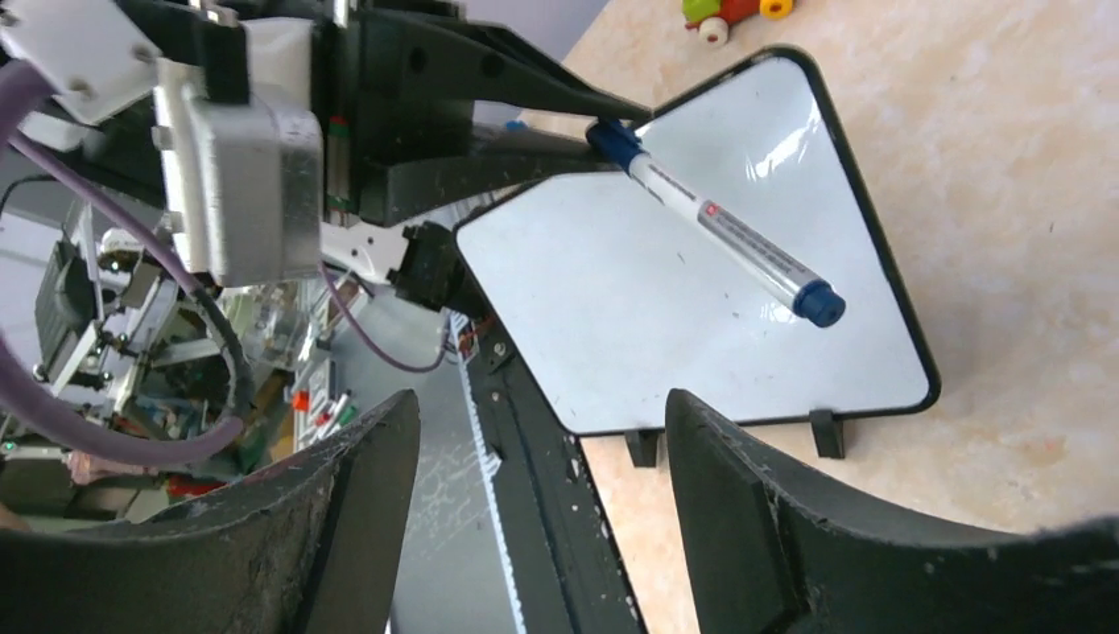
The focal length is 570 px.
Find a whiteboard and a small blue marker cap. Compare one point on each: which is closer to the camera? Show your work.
Whiteboard: pixel (635, 313), depth ≈ 39.2 cm
Small blue marker cap: pixel (817, 304), depth ≈ 13.6 cm
Depths: 13.6 < 39.2
Answer: small blue marker cap
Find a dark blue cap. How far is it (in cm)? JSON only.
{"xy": [611, 138], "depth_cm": 22.1}
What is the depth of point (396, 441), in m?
0.122
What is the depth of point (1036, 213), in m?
0.325
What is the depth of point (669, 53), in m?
0.609
